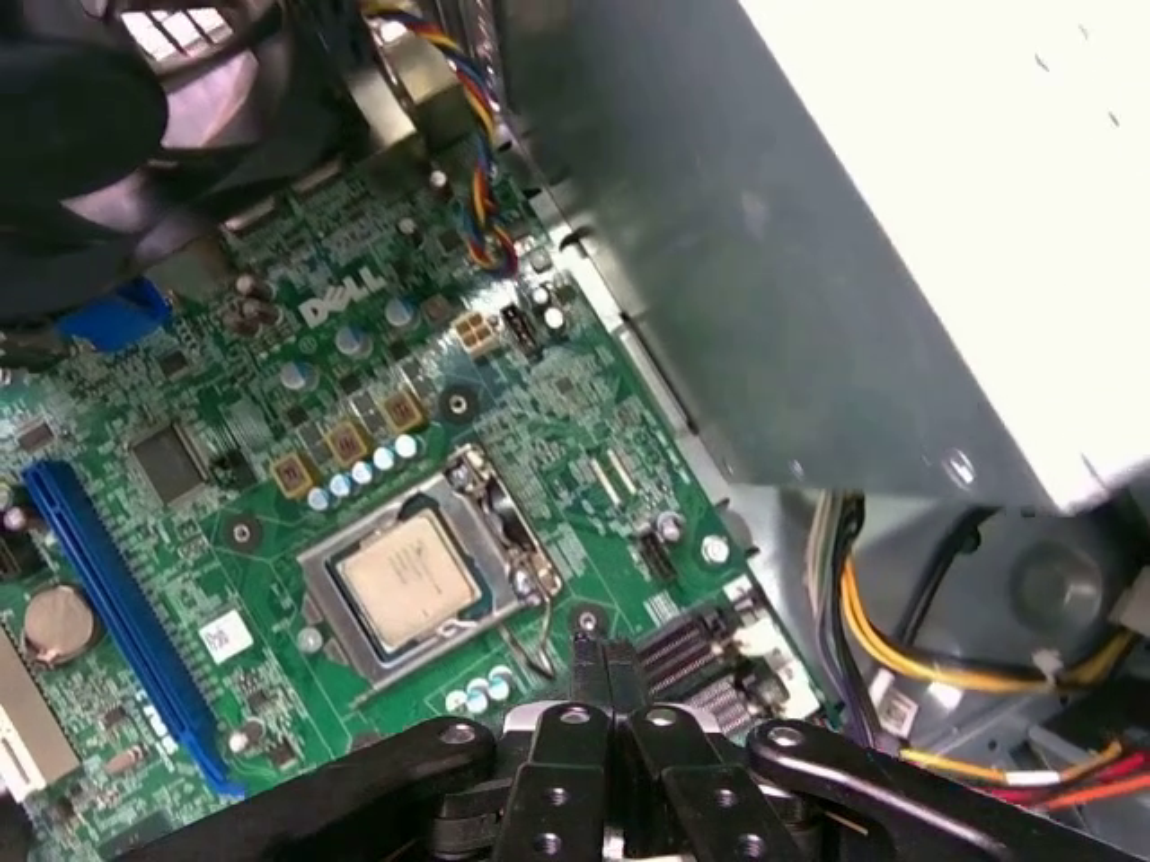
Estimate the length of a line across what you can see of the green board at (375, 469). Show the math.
Physical size ≈ 15.8 cm
Edges: (152, 602), (606, 332)
Size in the image = √((606 - 152)² + (602 - 332)²) = 528 px
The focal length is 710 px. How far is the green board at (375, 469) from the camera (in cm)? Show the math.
Distance from the camera = focal length × physical size / size in the image = 710 × 15.8 / 528 = 21.2 cm
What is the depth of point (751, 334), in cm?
12.8
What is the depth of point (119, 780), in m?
0.209
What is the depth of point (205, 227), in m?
0.166
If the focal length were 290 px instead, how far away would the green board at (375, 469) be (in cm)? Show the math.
Distance from the camera = focal length × physical size / size in the image = 290 × 15.8 / 528 = 8.7 cm
